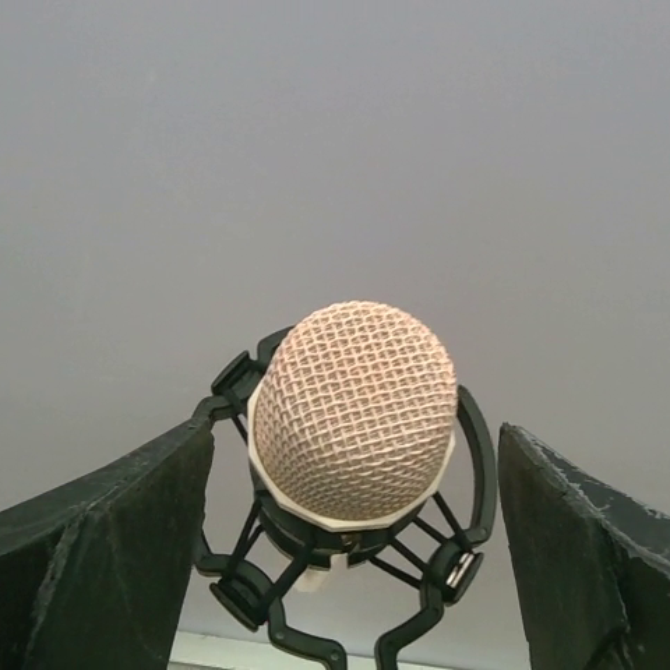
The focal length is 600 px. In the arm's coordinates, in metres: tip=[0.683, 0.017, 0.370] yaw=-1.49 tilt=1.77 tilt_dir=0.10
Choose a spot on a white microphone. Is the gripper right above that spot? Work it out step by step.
White microphone: pixel (351, 405)
Going straight down, the gripper lands at: (355, 438)
Error right in the image ≈ -0.004 m
Error up in the image ≈ -0.019 m (measured parallel to the ground, though from here the point appears above the landing spot)
Image right, in the arm's axes = (cos(yaw), sin(yaw)) = (cos(-1.49), sin(-1.49)) = (0.081, -0.997)
Image up, in the arm's axes = (-sin(yaw), cos(yaw)) = (0.997, 0.081)
Move = error right × image right + error up × image up = -0.004 × (0.081, -0.997) + (-0.019) × (0.997, 0.081) = (-0.019, 0.002) m
New position = tip + move = (0.683, 0.017) + (-0.019, 0.002) = (0.664, 0.019) m
Length of the move = √((-0.019)² + 0.002²) = 0.019 m
Lined up (within 0.02 m)? 0.019 < 0.02, so yes
